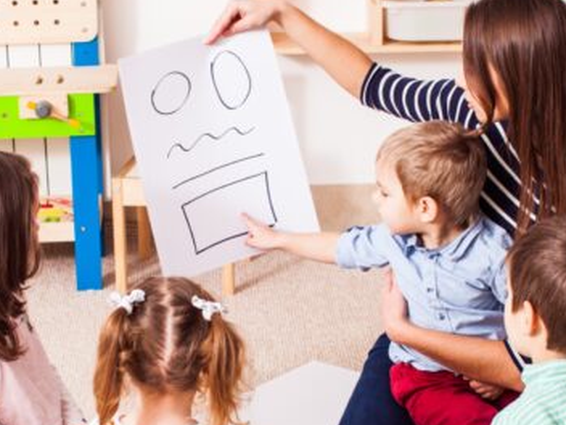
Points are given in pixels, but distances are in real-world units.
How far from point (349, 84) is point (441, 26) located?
109 centimetres

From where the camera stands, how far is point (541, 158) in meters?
2.23

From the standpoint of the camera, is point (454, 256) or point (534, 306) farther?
point (454, 256)

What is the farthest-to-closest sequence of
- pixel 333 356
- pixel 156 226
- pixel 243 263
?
pixel 243 263
pixel 333 356
pixel 156 226

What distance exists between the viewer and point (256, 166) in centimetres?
265

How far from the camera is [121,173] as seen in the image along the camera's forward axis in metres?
3.54

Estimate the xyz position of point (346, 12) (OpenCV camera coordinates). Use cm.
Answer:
(17, -54, 392)

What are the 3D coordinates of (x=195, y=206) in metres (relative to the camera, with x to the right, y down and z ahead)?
(-0.16, -0.01, 2.63)

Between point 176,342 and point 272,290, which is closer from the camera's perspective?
point 176,342

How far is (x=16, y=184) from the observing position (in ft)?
7.13

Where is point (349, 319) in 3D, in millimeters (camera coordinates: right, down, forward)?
(156, 249, 3371)

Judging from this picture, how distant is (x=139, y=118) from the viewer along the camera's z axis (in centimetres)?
261

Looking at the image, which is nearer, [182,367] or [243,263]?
[182,367]

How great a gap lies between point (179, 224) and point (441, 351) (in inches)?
22.8

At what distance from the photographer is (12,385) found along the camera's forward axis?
226 cm

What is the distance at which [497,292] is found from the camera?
7.51 ft

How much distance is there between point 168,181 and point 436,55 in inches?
58.7

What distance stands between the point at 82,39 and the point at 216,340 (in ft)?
6.32

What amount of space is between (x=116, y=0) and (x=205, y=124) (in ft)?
4.30

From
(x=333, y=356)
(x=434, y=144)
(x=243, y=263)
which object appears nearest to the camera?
(x=434, y=144)

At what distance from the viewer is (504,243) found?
2268mm

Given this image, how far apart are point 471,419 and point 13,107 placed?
158 centimetres

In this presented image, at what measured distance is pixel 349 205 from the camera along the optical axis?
13.2ft
